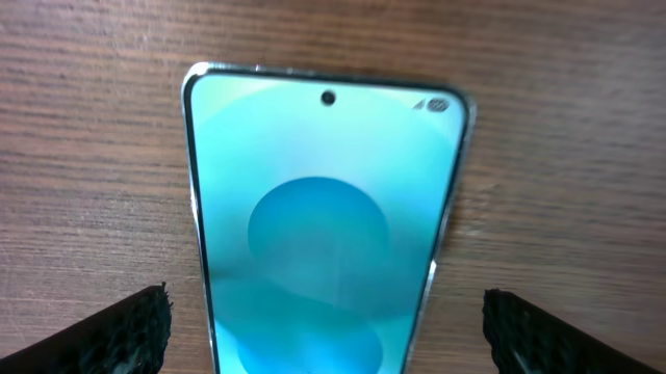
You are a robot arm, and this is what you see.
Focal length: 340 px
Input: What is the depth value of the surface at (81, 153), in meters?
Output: 0.095 meters
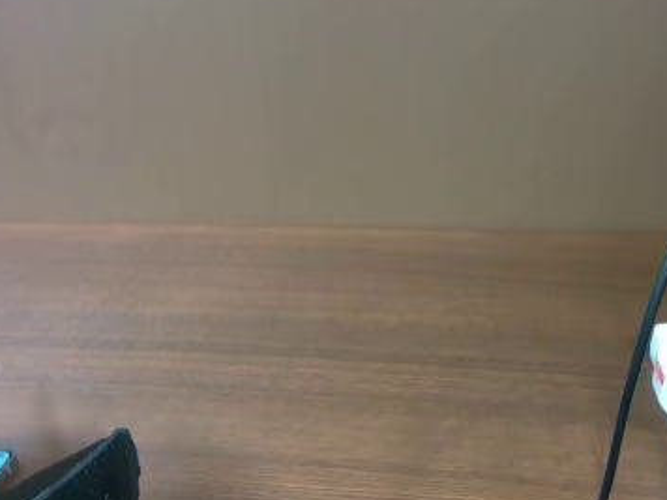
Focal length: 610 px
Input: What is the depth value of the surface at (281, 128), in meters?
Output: 0.633 meters
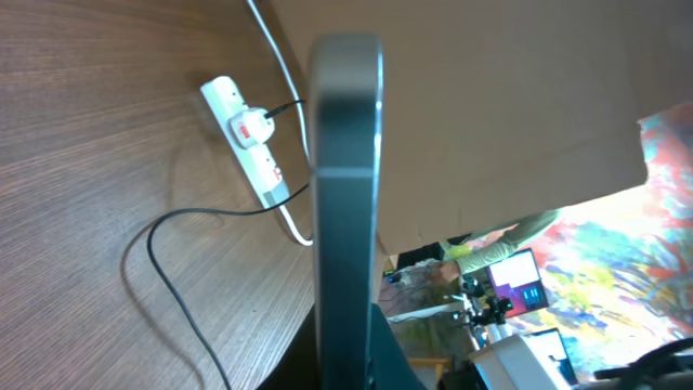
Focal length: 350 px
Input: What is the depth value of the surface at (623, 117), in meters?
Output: 0.751 meters
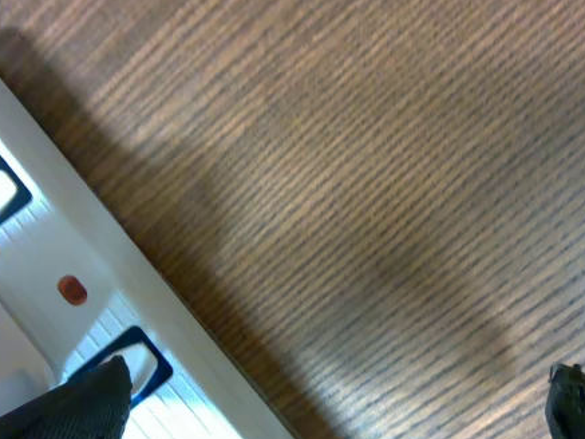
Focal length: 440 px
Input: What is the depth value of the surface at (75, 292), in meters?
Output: 0.107 meters
